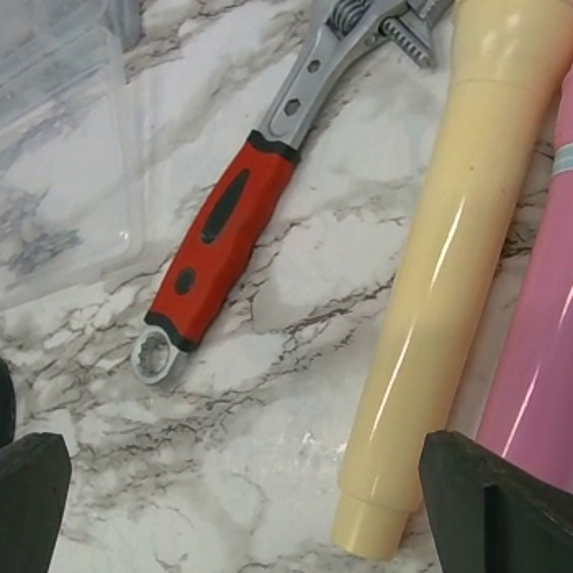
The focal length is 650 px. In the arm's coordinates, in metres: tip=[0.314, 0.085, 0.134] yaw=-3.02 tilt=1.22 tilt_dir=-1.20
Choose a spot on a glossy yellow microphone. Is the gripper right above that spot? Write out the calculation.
Glossy yellow microphone: pixel (521, 17)
Going straight down, the gripper lands at: (398, 478)
Error right in the image ≈ 0.062 m
Error up in the image ≈ 0.147 m
Image right, in the arm's axes = (cos(yaw), sin(yaw)) = (cos(-3.02), sin(-3.02)) = (-0.993, -0.121)
Image up, in the arm's axes = (-sin(yaw), cos(yaw)) = (0.121, -0.993)
Move = error right · image right + error up · image up = 0.062 · (-0.993, -0.121) + 0.147 · (0.121, -0.993) = (-0.044, -0.153) m
Target = tip + move = (0.314, 0.085) + (-0.044, -0.153) = (0.270, -0.068) m
Length of the move = √((-0.044)² + (-0.153)²) = 0.159 m
Lined up (within 0.02 m)? 0.159 ≥ 0.02, so no
